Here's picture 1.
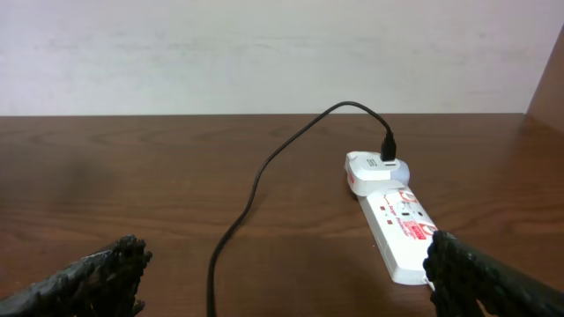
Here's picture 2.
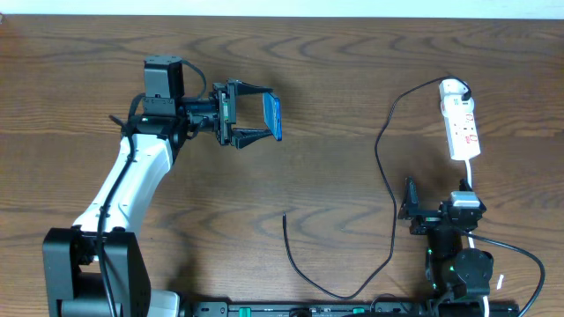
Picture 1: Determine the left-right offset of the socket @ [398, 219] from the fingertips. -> About 12.7 centimeters to the right.
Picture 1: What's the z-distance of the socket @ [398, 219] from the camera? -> Around 30.8 centimeters.
